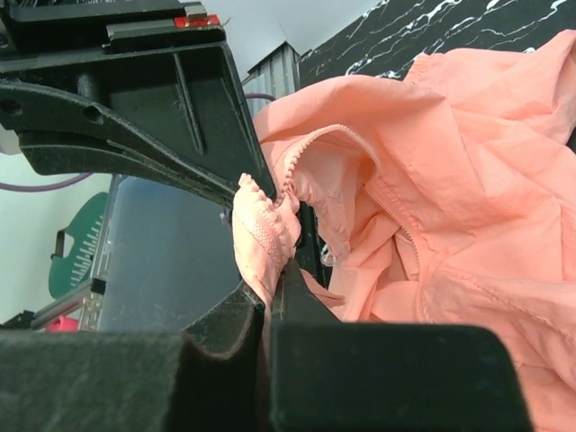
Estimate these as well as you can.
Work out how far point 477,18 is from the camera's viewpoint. Somewhere near 45.6 cm.
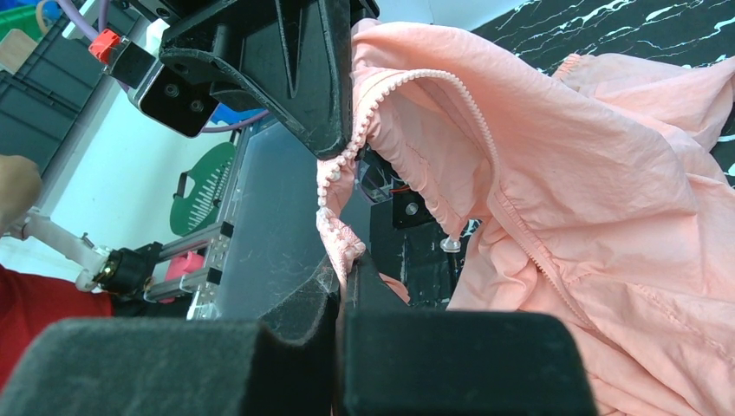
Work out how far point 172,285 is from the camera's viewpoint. Somewhere near 85.3 cm.
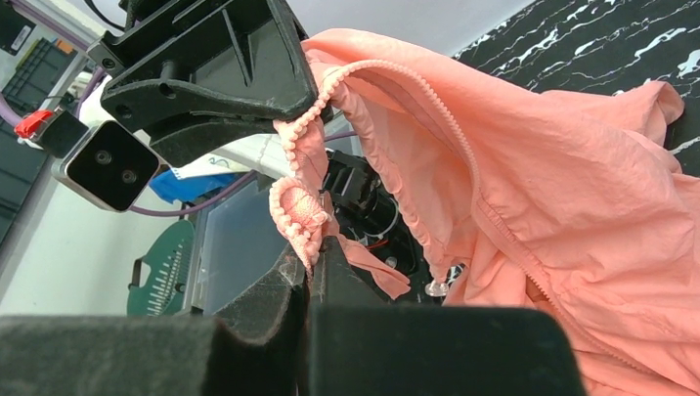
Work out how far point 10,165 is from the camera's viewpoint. Somewhere near 208.8 cm.
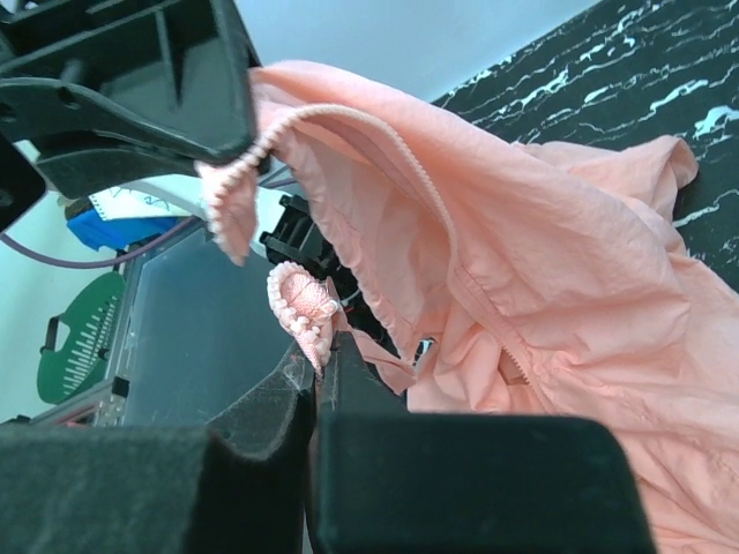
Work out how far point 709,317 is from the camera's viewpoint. Somewhere near 35.8 cm.
